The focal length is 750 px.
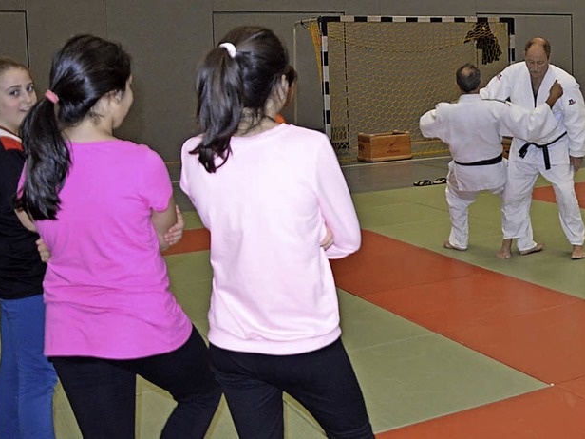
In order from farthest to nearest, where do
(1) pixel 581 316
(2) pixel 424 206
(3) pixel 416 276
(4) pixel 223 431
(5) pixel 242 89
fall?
(2) pixel 424 206, (3) pixel 416 276, (1) pixel 581 316, (4) pixel 223 431, (5) pixel 242 89

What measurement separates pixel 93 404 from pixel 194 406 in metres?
0.35

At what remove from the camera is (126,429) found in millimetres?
2114

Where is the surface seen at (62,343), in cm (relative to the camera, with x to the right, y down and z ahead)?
(-63, 34, 205)

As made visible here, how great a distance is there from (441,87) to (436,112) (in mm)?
8404

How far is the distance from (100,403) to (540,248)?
200 inches

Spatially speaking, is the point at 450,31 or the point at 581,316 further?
the point at 450,31

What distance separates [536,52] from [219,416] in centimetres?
380

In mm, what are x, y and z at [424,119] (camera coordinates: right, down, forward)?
(1109, -839, 6263)

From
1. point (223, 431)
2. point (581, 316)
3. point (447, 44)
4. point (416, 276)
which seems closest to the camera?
point (223, 431)

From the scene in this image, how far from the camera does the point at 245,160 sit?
186 centimetres

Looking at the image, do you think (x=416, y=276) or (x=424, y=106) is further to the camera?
(x=424, y=106)

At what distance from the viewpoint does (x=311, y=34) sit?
1265 centimetres

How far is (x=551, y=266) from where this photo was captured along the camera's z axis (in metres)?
5.91

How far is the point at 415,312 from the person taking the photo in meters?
5.00

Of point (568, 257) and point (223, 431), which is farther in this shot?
point (568, 257)

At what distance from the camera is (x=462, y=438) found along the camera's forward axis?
321 cm

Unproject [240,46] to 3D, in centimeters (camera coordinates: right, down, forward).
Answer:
(-13, -43, 185)

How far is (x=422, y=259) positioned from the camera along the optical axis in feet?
20.8

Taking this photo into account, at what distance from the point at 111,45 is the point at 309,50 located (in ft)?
37.8

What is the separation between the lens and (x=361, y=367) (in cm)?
414

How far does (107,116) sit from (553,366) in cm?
288

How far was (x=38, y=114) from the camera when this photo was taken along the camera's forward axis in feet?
6.57
